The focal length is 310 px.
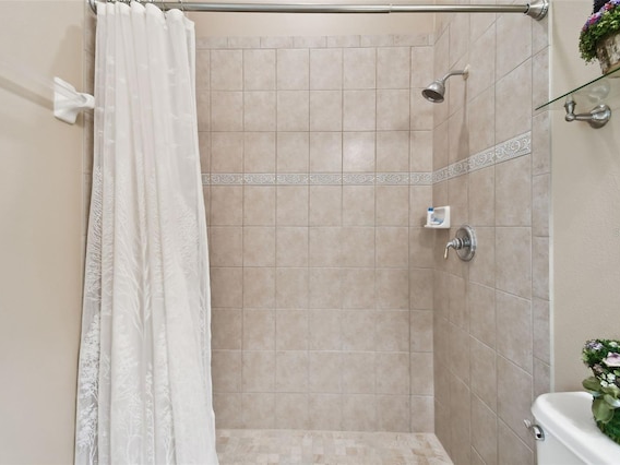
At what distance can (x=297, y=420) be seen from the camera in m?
1.78

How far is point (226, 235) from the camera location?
1776mm

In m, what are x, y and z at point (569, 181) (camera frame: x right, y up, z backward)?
(0.72, 0.14, -0.88)

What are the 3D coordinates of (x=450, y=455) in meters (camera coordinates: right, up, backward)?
(0.71, -1.13, -1.58)

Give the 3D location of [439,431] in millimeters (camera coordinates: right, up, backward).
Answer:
(708, -1092, -1710)

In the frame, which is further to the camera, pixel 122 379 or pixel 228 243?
pixel 228 243

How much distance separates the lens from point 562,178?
0.90m

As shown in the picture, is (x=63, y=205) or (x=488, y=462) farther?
(x=488, y=462)

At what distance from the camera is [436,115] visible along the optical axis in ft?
5.69

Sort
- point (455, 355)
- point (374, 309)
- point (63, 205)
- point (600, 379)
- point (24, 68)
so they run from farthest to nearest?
point (374, 309) → point (455, 355) → point (63, 205) → point (24, 68) → point (600, 379)

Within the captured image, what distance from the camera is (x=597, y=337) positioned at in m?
0.79

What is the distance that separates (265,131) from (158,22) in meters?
0.83

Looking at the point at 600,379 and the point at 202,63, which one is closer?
the point at 600,379

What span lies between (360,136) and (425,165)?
0.40 m

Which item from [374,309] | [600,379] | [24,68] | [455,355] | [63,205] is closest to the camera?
[600,379]

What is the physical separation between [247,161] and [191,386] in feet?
3.95

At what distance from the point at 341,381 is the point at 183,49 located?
1.75m

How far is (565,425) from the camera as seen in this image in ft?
2.15

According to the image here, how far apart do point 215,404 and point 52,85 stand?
5.54 ft

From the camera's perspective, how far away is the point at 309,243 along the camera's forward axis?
5.83 ft

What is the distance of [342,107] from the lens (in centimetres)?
177

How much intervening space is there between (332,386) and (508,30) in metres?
1.84

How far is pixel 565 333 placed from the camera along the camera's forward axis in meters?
0.89
